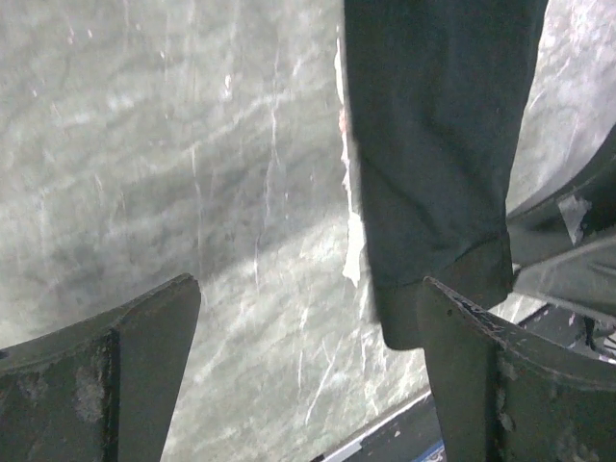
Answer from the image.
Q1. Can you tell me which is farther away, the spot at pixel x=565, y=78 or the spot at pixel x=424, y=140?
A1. The spot at pixel x=565, y=78

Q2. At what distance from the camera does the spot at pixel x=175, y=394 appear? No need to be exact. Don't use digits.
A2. Thirteen centimetres

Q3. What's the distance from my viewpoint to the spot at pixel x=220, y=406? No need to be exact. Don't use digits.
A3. Nineteen centimetres

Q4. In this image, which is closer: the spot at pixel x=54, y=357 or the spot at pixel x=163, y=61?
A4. The spot at pixel x=54, y=357

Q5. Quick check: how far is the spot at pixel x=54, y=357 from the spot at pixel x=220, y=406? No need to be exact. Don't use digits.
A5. Thirteen centimetres

